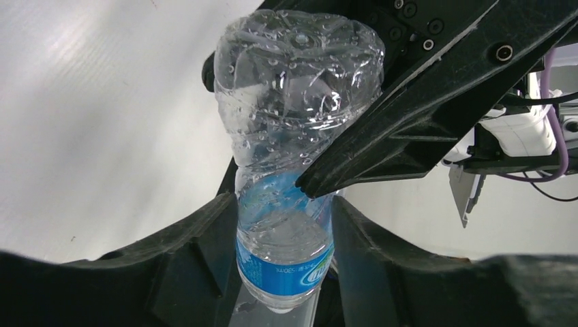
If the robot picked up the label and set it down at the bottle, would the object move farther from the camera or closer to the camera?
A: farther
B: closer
B
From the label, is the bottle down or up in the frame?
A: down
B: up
B
